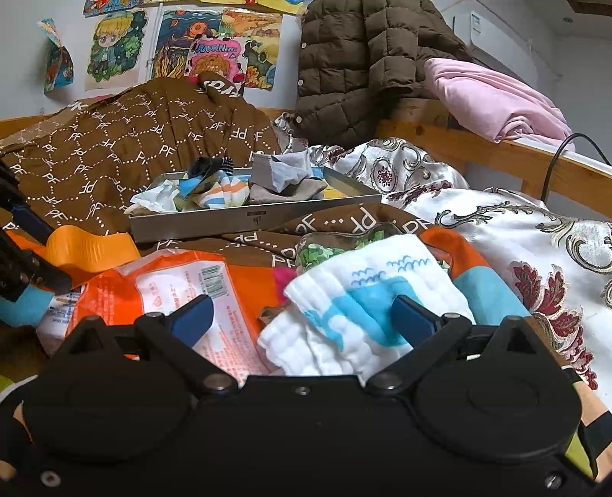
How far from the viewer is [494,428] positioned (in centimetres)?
3.8

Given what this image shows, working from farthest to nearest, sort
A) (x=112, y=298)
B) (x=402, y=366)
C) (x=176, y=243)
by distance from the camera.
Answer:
(x=176, y=243) > (x=112, y=298) > (x=402, y=366)

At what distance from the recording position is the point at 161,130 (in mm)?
575

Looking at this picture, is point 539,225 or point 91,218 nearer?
point 539,225

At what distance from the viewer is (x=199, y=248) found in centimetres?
32.2

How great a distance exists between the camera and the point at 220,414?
0.046 meters

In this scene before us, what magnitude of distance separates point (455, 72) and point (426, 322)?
2.083 feet

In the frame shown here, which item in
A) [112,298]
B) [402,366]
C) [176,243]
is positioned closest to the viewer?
[402,366]

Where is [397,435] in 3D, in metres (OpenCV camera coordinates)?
(0.016, 0.035, 0.042)

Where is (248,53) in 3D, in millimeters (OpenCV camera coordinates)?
(-259, -782, 966)

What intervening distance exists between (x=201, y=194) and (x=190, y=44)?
3.120ft

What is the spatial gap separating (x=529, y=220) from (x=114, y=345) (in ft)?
1.129

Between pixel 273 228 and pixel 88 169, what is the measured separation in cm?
41.7

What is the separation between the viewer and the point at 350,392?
56 mm

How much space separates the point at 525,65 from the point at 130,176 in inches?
111.39

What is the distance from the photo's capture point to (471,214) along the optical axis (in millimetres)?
293

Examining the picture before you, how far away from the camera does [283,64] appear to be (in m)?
1.036

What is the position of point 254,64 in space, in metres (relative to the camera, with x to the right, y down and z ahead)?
(-0.232, -0.741, 0.996)

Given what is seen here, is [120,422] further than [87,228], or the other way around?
[87,228]

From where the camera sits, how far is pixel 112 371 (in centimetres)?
5.1

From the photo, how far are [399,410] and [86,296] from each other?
0.206 m

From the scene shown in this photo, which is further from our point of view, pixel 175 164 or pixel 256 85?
pixel 256 85

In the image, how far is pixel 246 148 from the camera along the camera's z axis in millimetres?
612
